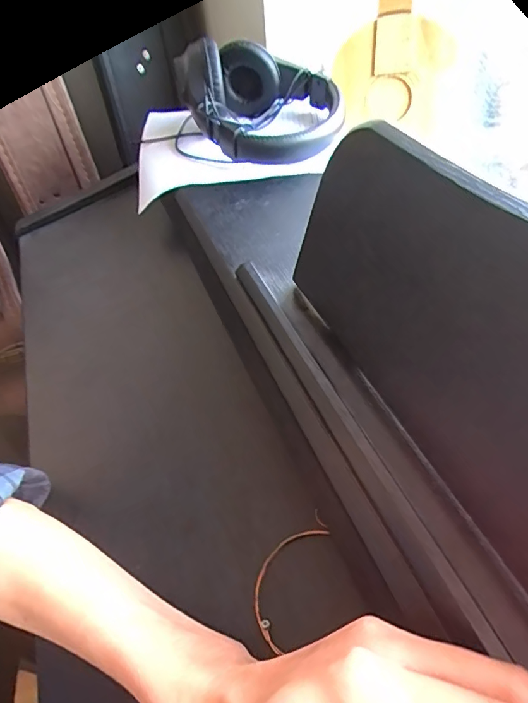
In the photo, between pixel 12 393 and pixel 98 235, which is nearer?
pixel 98 235

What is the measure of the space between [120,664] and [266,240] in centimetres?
30.9

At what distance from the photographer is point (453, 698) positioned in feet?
0.455

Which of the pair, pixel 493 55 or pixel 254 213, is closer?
pixel 254 213

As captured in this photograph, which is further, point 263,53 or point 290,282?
point 263,53

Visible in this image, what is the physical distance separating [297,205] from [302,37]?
1.518 feet

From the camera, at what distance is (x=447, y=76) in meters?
0.540

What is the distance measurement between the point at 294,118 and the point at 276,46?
0.172 meters

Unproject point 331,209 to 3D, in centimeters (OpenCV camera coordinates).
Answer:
(4.4, -9.2, 28.2)

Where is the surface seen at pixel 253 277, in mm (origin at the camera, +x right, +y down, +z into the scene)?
(-8, -56, 333)

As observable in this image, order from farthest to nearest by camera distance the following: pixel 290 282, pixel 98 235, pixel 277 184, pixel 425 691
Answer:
1. pixel 98 235
2. pixel 277 184
3. pixel 290 282
4. pixel 425 691

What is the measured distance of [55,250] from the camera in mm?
595

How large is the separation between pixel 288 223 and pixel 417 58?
33.4 centimetres

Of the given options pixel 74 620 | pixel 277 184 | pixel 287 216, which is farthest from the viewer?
pixel 277 184

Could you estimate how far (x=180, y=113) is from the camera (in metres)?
0.589

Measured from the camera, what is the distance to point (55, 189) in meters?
0.967

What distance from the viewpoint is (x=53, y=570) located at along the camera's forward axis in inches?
9.98

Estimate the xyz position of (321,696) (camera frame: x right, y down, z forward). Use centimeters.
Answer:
(2.0, 11.8, 15.0)

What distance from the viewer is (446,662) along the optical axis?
15.5cm

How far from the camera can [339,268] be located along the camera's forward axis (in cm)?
28.6

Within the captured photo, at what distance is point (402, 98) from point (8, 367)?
2.735ft

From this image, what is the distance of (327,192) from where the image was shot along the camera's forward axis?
28.6cm
